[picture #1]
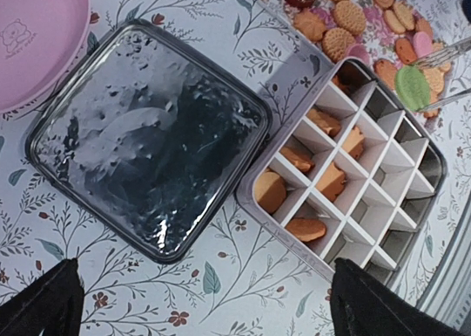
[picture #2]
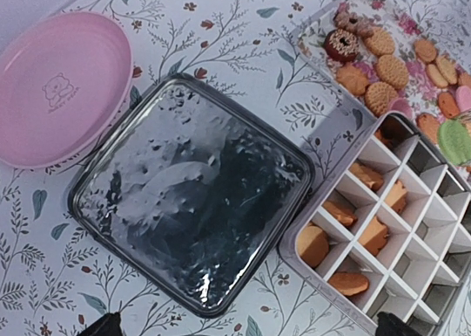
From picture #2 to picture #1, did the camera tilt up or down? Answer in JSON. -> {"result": "down"}
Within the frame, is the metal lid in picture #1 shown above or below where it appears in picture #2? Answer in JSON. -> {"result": "above"}
